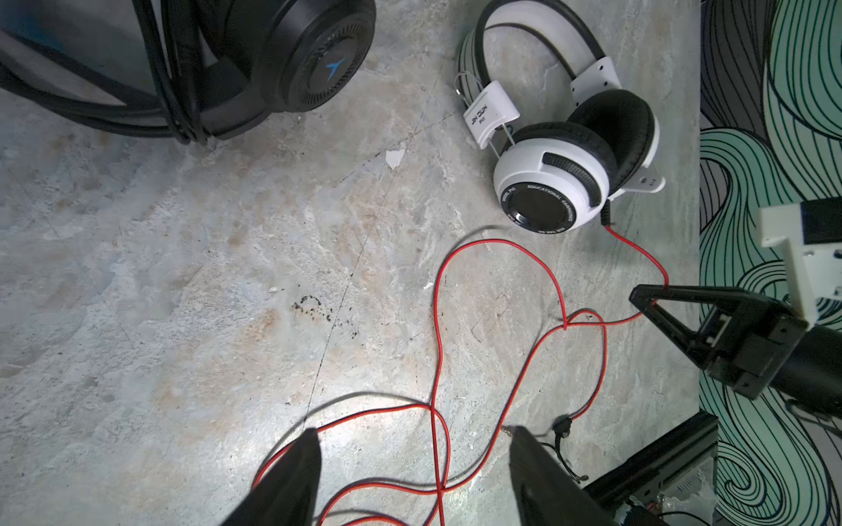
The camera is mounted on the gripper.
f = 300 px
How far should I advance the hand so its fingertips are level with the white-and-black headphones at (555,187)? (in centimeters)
18
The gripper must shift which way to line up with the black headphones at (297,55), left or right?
left
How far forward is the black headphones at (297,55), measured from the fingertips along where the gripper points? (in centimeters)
12
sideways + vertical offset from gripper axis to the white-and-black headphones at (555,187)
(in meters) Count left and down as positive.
-0.12, -0.04
